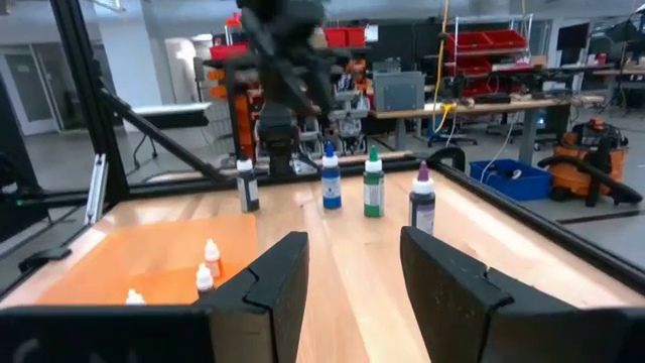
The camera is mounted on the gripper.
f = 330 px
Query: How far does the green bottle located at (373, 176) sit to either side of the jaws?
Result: 6.7 centimeters right
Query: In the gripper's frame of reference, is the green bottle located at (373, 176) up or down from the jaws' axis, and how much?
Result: 12.0 centimeters down
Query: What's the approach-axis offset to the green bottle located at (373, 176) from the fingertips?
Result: 40.2 centimeters
